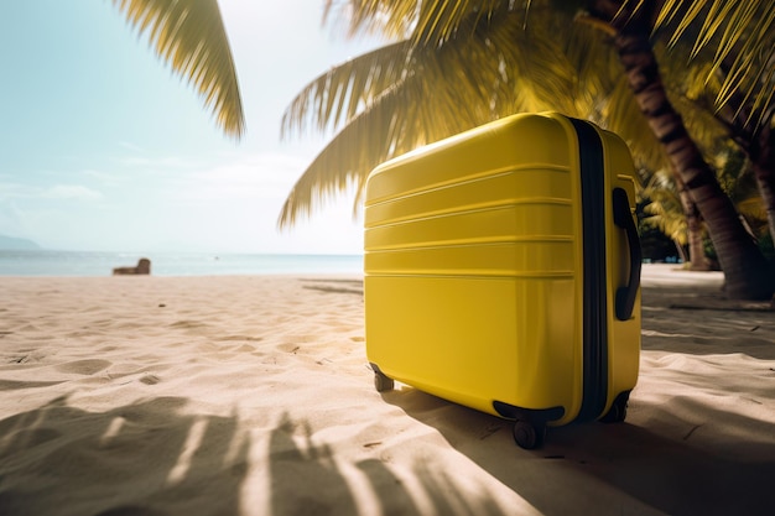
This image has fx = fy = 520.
Which sits in front relative to the camera, the black trim on suitcase at (594, 272) or point (432, 312)? Answer in a sentence. -> The nearer to the camera, of the black trim on suitcase at (594, 272) and point (432, 312), is the black trim on suitcase at (594, 272).
How far away does the suitcase side handle sit from the point where this was shot? Answer in a sentence. -> The suitcase side handle has a depth from the camera of 67.7 cm.
Check if point (442, 370) is closer to camera than point (526, 340). -> No.
Estimate the camera's range to the hard shell suitcase at (508, 271). Answer in a sentence. -> The camera sees the hard shell suitcase at (508, 271) at a depth of 65.9 cm.
